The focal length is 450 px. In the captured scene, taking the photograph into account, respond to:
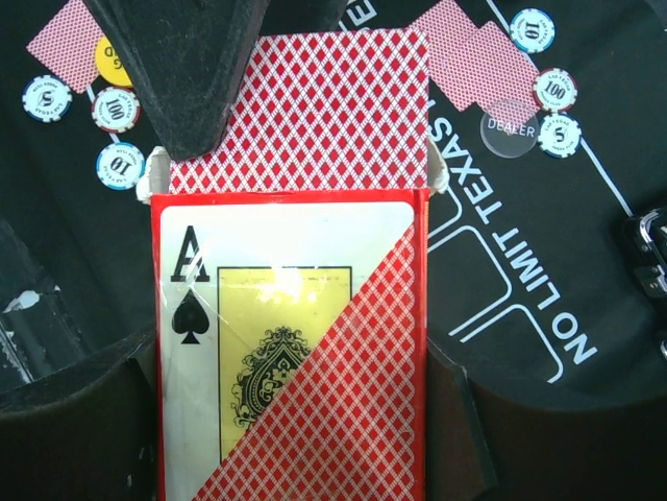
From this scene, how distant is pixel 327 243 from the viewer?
104 mm

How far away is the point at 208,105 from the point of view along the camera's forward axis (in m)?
0.099

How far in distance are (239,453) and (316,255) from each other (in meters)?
0.049

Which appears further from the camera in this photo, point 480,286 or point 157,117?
point 480,286

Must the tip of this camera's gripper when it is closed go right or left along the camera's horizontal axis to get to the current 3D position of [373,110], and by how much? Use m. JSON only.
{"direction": "right", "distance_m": 0.023}

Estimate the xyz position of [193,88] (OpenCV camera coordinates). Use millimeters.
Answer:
(-31, -36, 98)

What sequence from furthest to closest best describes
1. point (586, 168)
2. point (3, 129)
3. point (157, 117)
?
point (586, 168), point (3, 129), point (157, 117)

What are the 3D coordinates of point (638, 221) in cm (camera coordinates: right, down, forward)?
(24.1, -2.3, 37.6)

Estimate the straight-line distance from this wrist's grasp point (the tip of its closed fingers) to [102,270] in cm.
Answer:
27.1

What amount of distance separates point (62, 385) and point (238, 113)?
0.230 ft

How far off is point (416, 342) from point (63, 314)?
34.4 cm

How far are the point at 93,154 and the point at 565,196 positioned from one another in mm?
405

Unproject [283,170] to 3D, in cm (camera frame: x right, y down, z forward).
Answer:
(-1.2, -1.9, 10.6)

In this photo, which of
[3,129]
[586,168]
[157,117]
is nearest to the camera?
[157,117]

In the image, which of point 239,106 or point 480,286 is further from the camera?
point 480,286

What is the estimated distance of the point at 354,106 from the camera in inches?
4.22

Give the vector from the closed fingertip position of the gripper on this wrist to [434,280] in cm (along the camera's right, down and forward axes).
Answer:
(9.8, 0.5, 24.0)

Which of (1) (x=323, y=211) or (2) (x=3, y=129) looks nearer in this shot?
(1) (x=323, y=211)

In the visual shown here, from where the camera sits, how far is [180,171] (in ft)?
0.351

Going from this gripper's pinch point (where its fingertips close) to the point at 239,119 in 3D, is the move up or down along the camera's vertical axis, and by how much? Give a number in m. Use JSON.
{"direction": "up", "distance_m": 0.052}

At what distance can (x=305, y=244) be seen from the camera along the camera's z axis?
0.341 ft

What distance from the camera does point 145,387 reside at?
0.081m

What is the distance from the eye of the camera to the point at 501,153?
15.82 inches

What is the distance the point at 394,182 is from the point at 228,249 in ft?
0.136

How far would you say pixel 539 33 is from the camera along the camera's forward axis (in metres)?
0.416

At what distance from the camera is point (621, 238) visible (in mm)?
407

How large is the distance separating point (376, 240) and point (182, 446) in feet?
0.195
